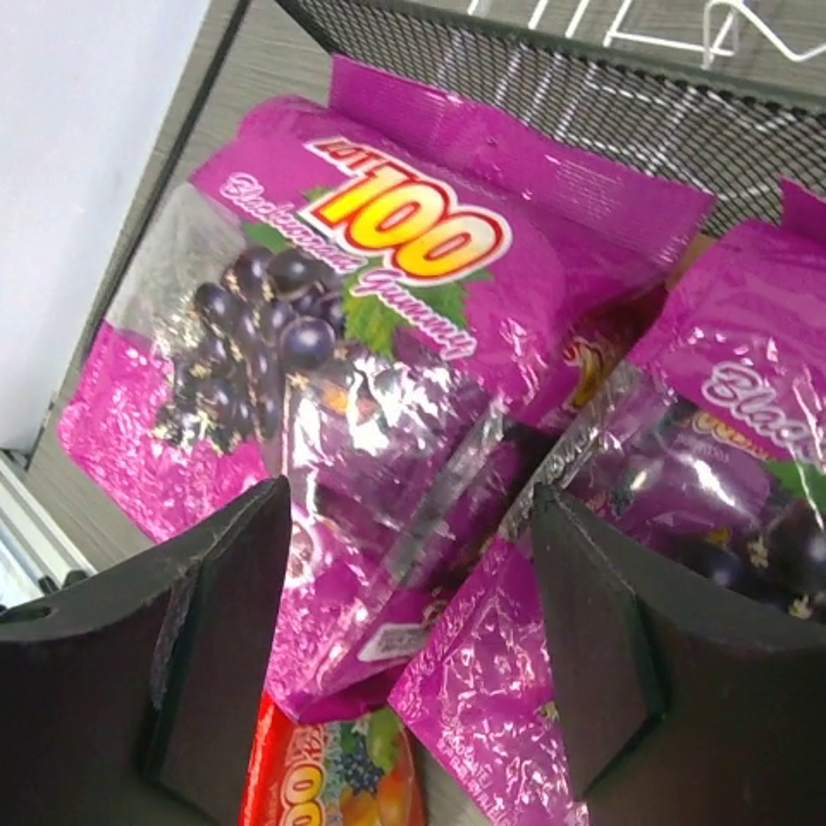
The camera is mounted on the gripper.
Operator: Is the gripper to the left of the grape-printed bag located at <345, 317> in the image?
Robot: No
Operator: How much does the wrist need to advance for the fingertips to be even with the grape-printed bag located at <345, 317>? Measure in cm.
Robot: 4
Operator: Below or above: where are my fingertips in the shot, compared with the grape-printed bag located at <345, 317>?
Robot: Below
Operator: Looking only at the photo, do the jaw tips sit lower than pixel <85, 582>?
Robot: No
